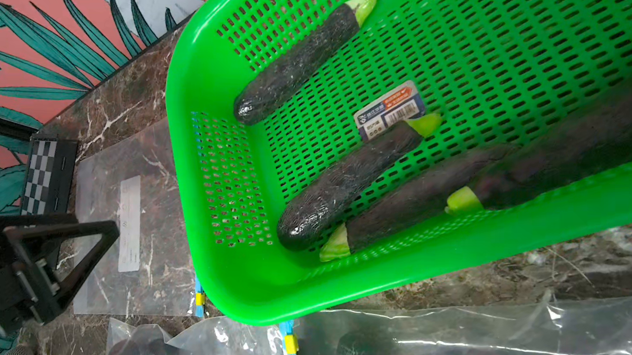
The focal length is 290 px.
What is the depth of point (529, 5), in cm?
21.5
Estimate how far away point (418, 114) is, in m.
0.247
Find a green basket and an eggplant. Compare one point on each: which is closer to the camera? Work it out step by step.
Green basket: at (514, 32), depth ≈ 21.7 cm
Eggplant: at (287, 74), depth ≈ 28.9 cm
Compare the depths: 21.7 < 28.9
Closer: green basket
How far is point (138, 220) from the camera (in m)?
0.451
